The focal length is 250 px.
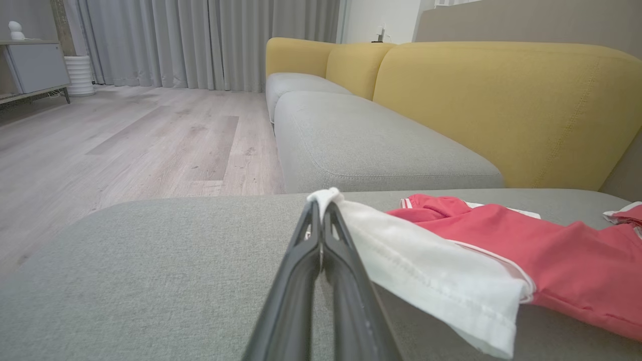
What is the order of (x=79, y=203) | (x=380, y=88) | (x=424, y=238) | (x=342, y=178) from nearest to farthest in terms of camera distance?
1. (x=424, y=238)
2. (x=342, y=178)
3. (x=79, y=203)
4. (x=380, y=88)

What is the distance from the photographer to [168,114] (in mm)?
2011

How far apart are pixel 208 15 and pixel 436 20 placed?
8.878 feet

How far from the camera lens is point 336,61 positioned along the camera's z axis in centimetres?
223.2

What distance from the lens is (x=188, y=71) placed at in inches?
121.56

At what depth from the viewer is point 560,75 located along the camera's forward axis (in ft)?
1.88

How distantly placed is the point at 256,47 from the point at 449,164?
3299 mm

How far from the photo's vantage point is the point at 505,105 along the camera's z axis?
0.70 metres

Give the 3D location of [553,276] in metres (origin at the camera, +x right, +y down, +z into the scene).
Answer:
(0.176, 0.064, 0.177)

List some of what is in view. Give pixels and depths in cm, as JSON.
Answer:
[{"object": "yellow backrest", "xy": [502, 100], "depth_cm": 71.3}]

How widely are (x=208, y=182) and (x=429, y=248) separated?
1.12 meters

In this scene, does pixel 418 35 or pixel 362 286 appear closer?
pixel 362 286

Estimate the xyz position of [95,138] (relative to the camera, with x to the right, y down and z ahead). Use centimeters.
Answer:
(-135.3, -31.8, 142.6)

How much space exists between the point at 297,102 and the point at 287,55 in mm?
1687

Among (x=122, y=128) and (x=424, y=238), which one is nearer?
(x=424, y=238)

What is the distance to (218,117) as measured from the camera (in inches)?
81.92

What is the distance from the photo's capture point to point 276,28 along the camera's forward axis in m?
3.09

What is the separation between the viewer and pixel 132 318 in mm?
181
